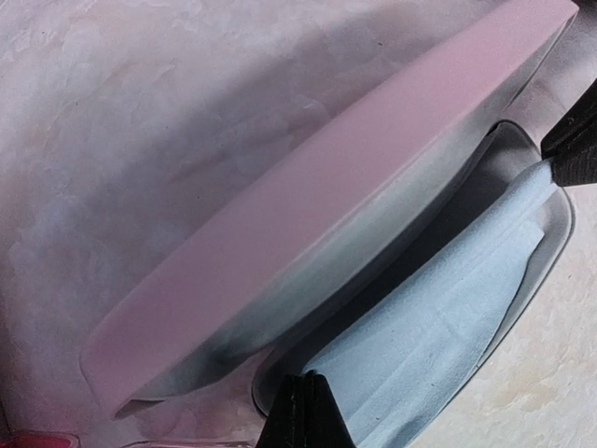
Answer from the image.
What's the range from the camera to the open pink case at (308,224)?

46 millimeters

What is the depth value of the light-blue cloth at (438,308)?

122 millimeters

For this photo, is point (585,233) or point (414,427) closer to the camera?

point (414,427)

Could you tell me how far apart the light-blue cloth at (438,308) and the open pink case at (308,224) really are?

100 millimeters

